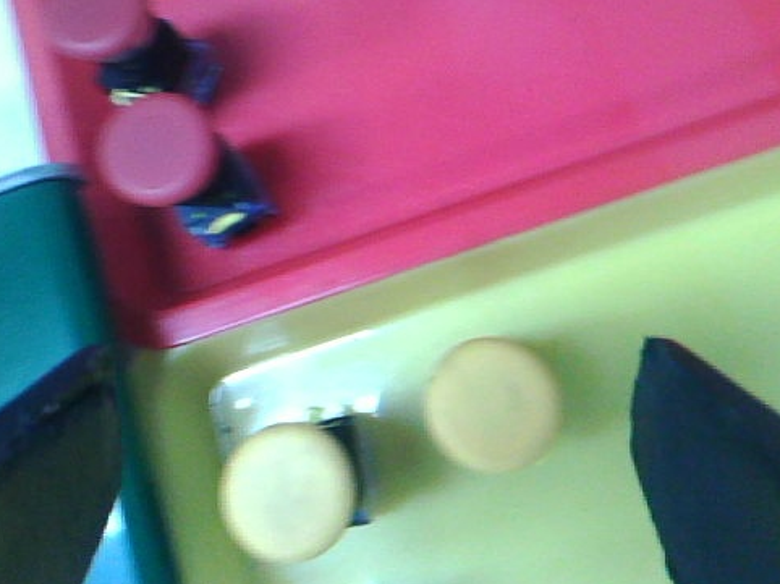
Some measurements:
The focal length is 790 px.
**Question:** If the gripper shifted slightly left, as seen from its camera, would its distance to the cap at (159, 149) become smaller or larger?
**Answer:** smaller

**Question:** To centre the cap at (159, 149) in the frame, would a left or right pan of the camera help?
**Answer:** left

